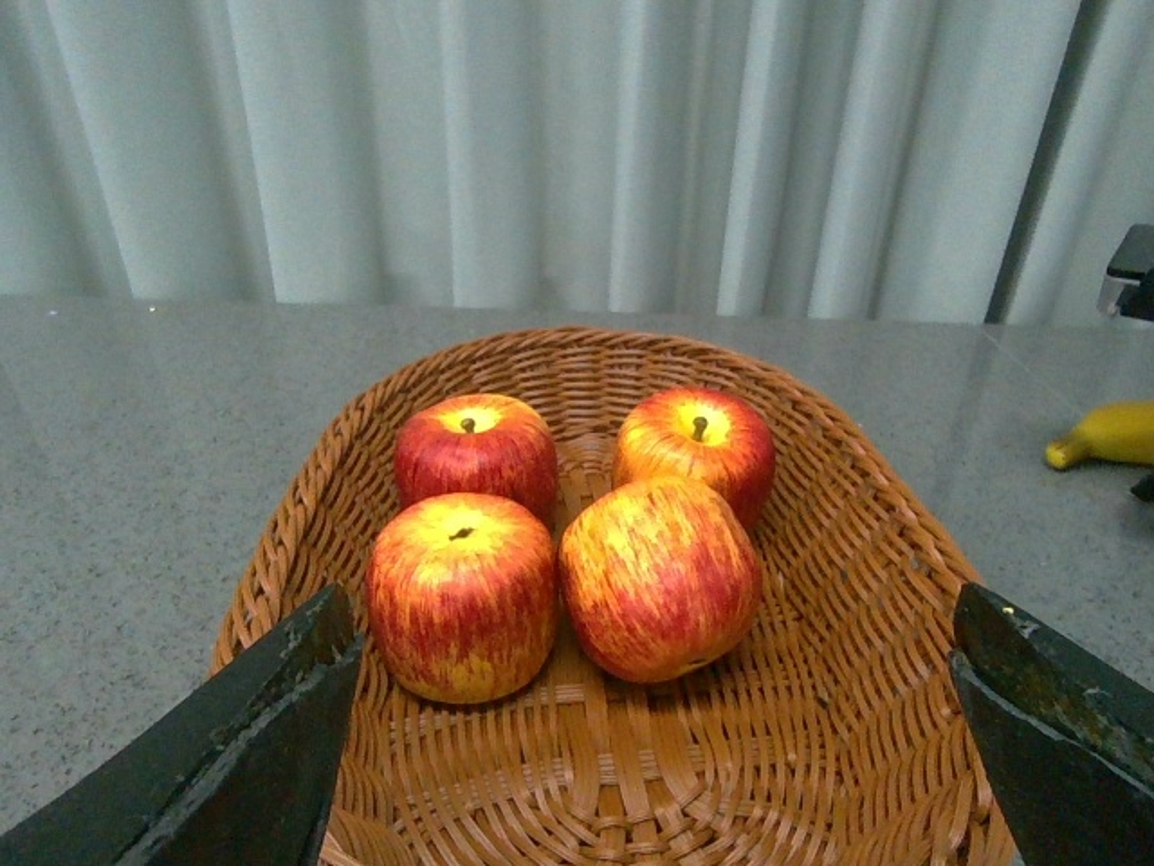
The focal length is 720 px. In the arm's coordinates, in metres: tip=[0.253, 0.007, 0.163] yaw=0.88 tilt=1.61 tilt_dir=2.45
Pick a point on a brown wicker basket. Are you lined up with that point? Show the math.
Brown wicker basket: pixel (850, 489)
Where the gripper would land if lowered vertically: below the image
Offset right in the image ≈ 0.109 m
Offset up in the image ≈ 0.179 m
Image right, in the arm's axes = (cos(yaw), sin(yaw)) = (cos(0.88), sin(0.88)) = (0.637, 0.771)
Image up, in the arm's axes = (-sin(yaw), cos(yaw)) = (-0.771, 0.637)
Move = offset right * image right + offset up * image up = 0.109 * (0.637, 0.771) + 0.179 * (-0.771, 0.637) = (-0.069, 0.198) m
Target = tip + move = (0.253, 0.007) + (-0.069, 0.198) = (0.184, 0.205) m
Length of the move = sqrt((-0.069)^2 + 0.198^2) = 0.210 m
Lined up (within 0.02 m)? 0.210 >= 0.02, so no
